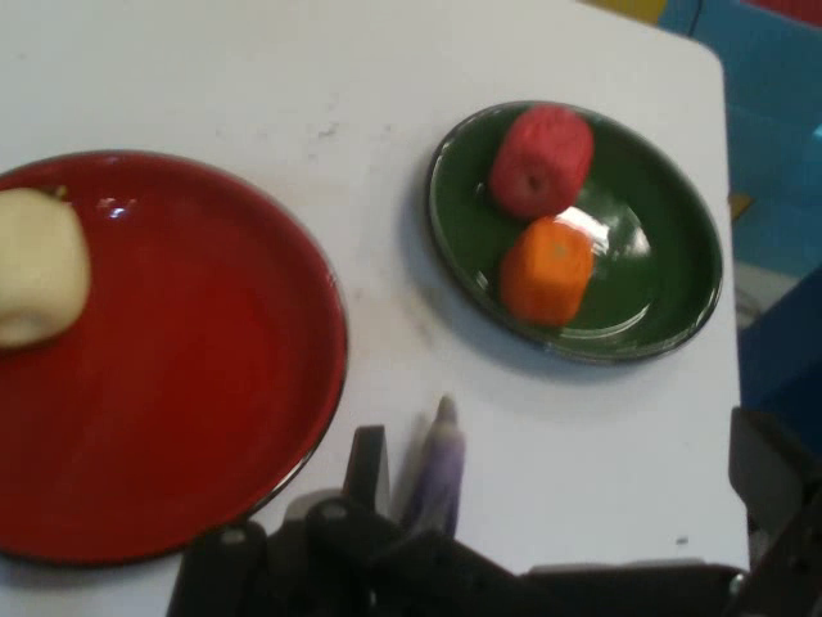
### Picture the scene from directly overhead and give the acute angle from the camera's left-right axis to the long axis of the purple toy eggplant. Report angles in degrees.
73°

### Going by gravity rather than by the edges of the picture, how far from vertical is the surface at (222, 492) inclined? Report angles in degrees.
66°

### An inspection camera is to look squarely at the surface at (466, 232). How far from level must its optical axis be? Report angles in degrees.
78°

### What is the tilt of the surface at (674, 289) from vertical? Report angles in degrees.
57°

